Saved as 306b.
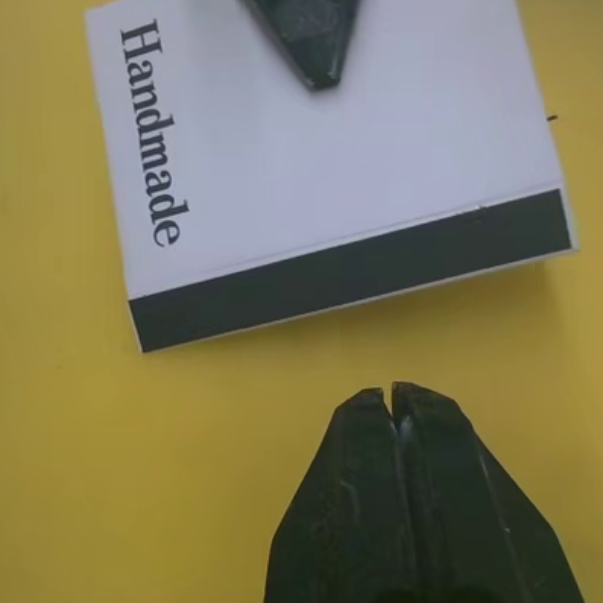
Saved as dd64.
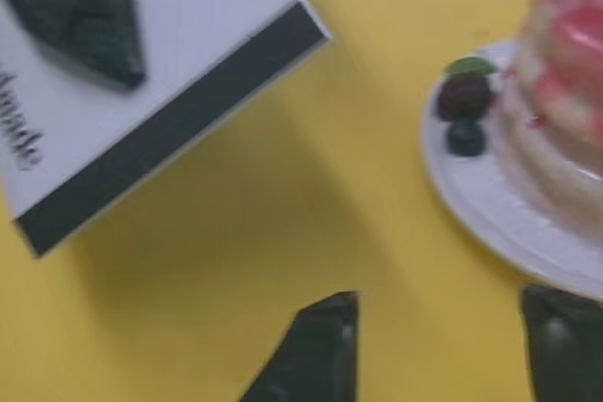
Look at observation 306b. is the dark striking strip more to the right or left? right
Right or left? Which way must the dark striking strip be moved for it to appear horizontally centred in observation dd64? right
